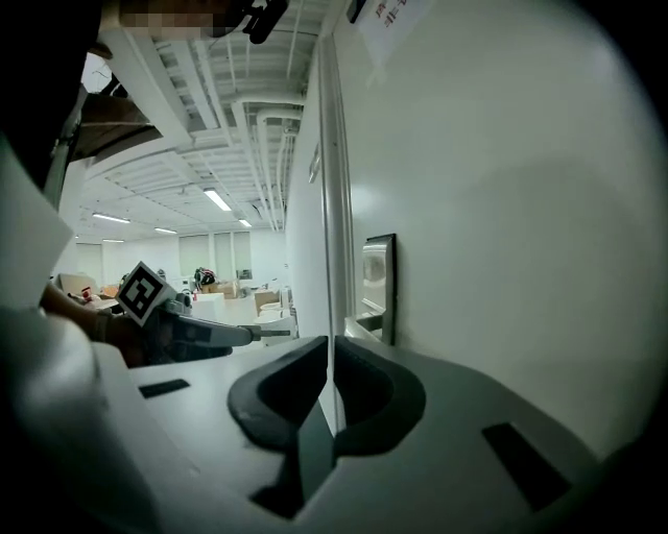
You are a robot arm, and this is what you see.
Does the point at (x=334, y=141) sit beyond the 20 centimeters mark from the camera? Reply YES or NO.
YES
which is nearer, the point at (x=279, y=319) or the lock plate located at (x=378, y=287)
the lock plate located at (x=378, y=287)
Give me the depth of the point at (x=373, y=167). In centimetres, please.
22.6 centimeters
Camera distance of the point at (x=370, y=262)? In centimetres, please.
23.8 centimeters
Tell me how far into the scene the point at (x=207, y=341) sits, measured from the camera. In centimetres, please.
15.6 centimeters
